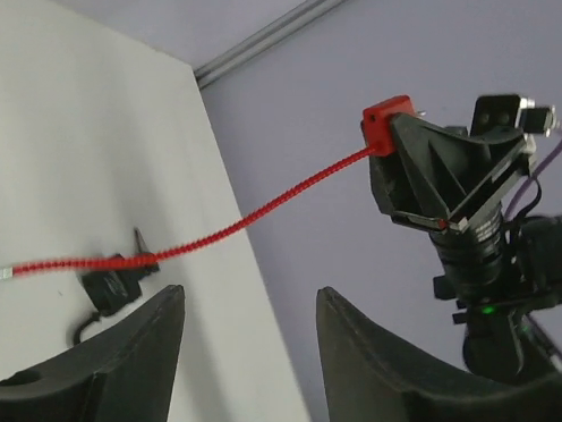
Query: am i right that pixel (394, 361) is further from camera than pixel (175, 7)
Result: No.
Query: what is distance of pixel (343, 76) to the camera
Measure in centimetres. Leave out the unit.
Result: 79.9
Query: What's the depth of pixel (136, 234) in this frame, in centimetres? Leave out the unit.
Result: 54.7
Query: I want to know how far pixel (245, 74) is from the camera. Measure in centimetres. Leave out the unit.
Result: 87.7
